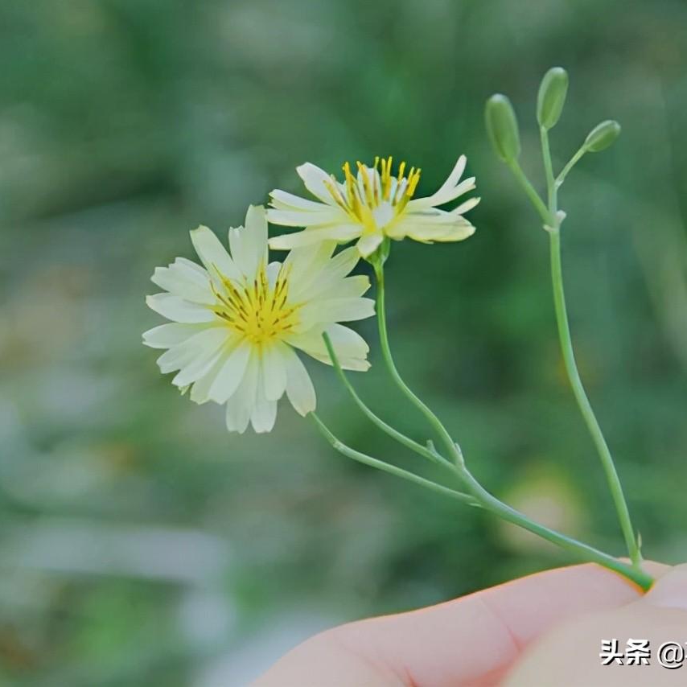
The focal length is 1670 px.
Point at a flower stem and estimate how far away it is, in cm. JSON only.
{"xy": [571, 362], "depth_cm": 17.3}
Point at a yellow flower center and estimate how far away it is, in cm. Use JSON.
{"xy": [375, 193], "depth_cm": 17.6}
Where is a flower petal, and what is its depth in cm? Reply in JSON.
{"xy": [315, 236], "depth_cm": 17.4}
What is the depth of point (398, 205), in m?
0.176
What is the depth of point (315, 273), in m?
0.178
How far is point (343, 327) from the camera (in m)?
0.180
